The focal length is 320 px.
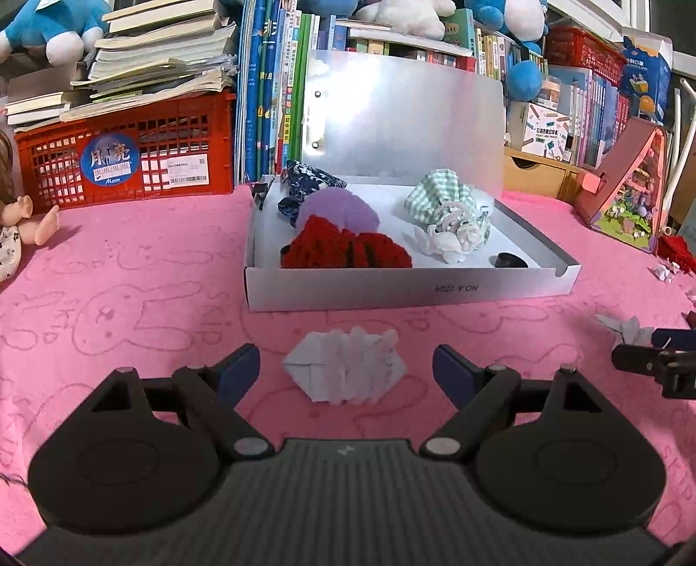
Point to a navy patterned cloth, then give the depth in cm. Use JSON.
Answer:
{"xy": [305, 181], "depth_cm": 33.9}

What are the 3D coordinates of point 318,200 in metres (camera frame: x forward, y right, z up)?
(0.299, -0.028, 0.069)

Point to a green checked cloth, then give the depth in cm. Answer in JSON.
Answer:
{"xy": [440, 196], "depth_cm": 32.8}

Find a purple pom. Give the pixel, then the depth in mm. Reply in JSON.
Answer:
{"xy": [344, 211], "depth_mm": 292}

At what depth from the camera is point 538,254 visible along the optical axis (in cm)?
31.5

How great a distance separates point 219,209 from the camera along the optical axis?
364mm

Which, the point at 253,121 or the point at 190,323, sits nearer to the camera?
the point at 190,323

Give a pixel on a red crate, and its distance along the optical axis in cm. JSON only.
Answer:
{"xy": [126, 157], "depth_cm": 35.5}

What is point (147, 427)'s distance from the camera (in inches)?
2.27

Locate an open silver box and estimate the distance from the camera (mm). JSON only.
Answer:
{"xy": [409, 288], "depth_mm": 225}

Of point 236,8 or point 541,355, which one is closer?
point 541,355

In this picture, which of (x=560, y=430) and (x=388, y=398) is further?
(x=388, y=398)

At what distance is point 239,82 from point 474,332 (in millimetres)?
406

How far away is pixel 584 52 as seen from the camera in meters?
0.433

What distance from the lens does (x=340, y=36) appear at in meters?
0.377

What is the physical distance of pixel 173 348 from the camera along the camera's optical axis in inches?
6.99

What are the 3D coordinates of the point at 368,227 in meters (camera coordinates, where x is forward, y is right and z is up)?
(0.285, 0.018, 0.041)

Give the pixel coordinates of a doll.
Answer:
(26, 222)

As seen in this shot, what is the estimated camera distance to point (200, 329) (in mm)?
195

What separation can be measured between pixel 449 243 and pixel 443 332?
10.4 centimetres

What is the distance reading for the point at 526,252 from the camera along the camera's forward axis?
336mm

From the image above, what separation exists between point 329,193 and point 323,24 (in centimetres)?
29.0

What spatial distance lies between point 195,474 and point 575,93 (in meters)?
0.752
